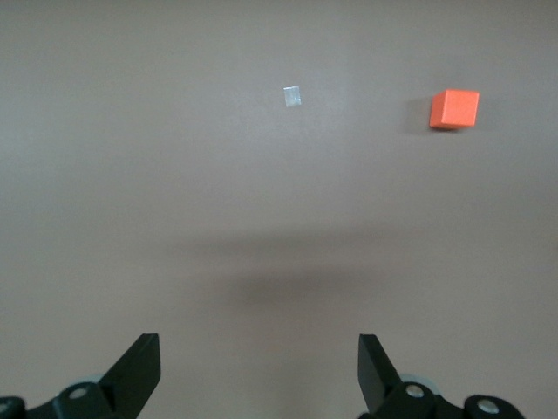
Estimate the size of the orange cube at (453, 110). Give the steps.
Physical size ≈ 5.5 cm
Endpoints: (452, 128), (456, 90)
Apparent size = √((456 - 452)² + (128 - 90)²) = 38 px
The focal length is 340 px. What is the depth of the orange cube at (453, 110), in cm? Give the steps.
Distance = focal length · physical size / apparent size = 340 · 5.5 / 38 = 49.2 cm
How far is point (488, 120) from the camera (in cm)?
53.8
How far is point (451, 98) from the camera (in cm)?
49.8
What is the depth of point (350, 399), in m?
0.63
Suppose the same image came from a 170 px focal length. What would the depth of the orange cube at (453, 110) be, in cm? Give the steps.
Distance = focal length · physical size / apparent size = 170 · 5.5 / 38 = 24.6 cm
